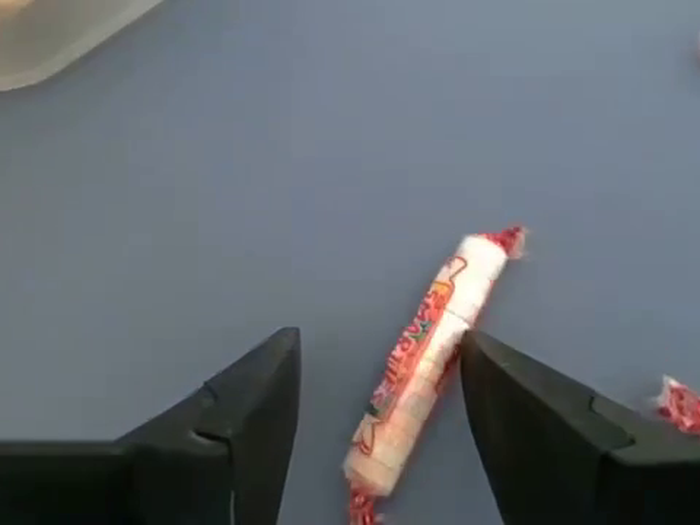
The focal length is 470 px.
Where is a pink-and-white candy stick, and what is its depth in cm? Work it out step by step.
Location: (423, 356)
Opposite edges: (351, 496), (492, 234)
Size in the image = sqrt((492 - 351)**2 + (496 - 234)**2) = 298 px
Actual size ~ 7.2 cm
Depth = focal length * actual size / size in the image = 470 * 7.2 / 298 = 11.4 cm
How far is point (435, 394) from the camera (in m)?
0.109
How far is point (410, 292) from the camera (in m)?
0.122
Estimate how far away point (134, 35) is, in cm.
14.4
